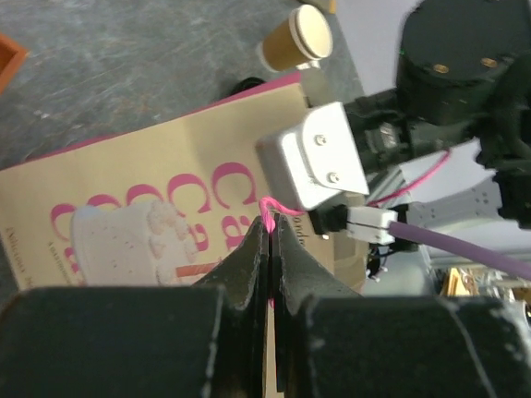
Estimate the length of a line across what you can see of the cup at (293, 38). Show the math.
Real size ≈ 12.7 cm
Edge pixels: (258, 52), (328, 26)
Size in pixels = √((328 − 258)² + (52 − 26)²) = 75 px
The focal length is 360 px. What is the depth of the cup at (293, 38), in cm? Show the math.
Depth = focal length × real size ÷ size in pixels = 360 × 12.7 ÷ 75 = 61.0 cm
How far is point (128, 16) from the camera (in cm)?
45.8
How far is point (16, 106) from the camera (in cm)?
34.7
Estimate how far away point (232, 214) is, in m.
0.239
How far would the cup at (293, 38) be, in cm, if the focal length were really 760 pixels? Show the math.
Depth = focal length × real size ÷ size in pixels = 760 × 12.7 ÷ 75 = 128.7 cm
